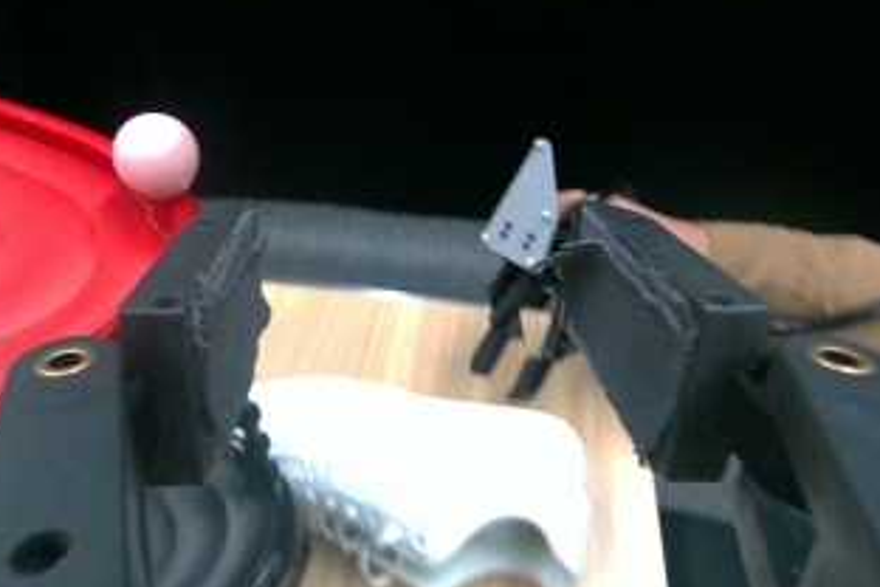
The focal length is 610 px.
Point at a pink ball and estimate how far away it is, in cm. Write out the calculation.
Location: (153, 150)
Edges: (114, 156), (198, 156)
Apparent size = 198 − 114 = 84 px
Physical size ≈ 3.0 cm
Depth = focal length × physical size / apparent size = 610 × 3.0 / 84 = 21.8 cm
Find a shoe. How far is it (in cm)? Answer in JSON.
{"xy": [441, 483], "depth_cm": 38.3}
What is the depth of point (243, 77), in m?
1.090
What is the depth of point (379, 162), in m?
1.154
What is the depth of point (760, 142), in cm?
99.8
